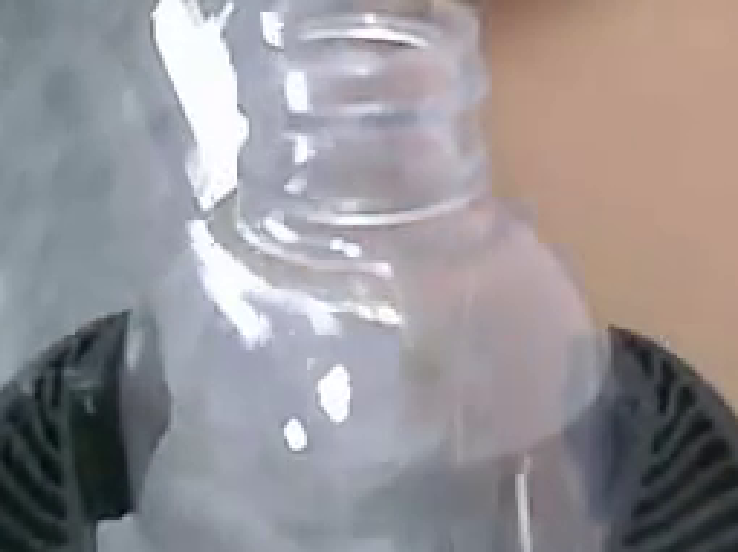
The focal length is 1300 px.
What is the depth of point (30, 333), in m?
0.216
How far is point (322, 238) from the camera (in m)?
0.120
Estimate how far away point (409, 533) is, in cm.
11.9
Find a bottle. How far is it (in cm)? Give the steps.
Location: (371, 423)
Opposite edges: (125, 416), (606, 416)
Apparent span = 606 - 125 = 481 px
Actual span ≈ 4.4 cm
Depth = focal length · actual span / apparent span = 1300 · 4.4 / 481 = 11.9 cm
